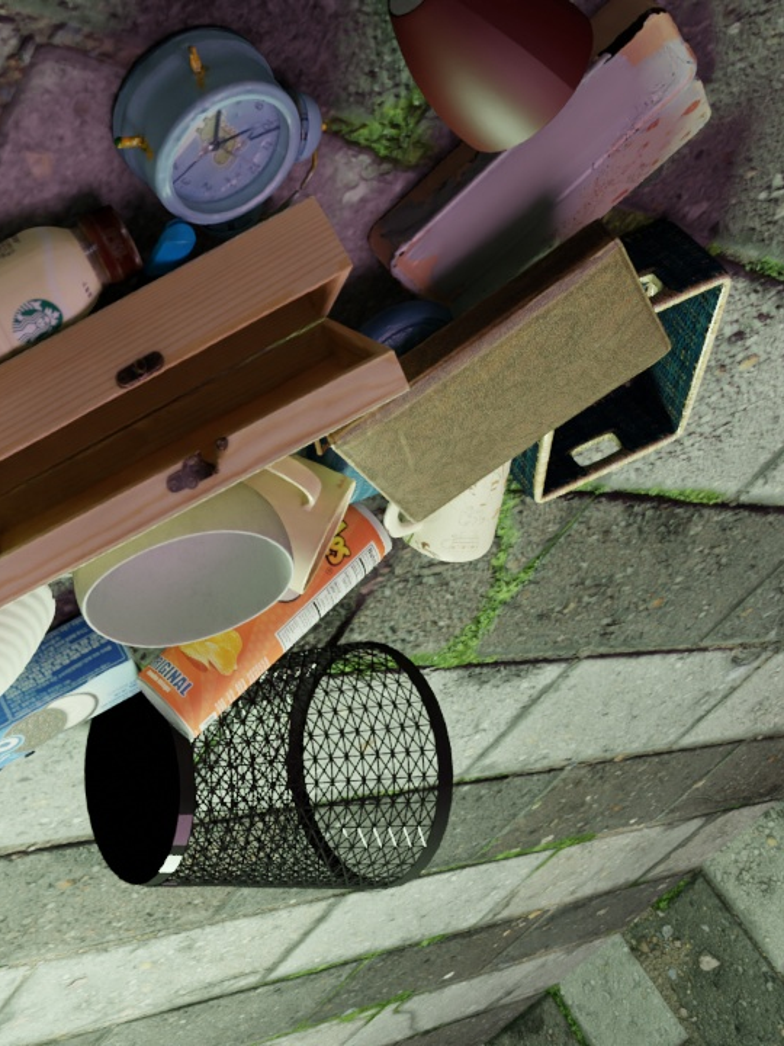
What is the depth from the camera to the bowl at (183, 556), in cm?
81.4
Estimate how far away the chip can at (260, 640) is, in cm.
100.1
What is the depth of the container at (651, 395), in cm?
100.1
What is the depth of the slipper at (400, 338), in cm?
91.2
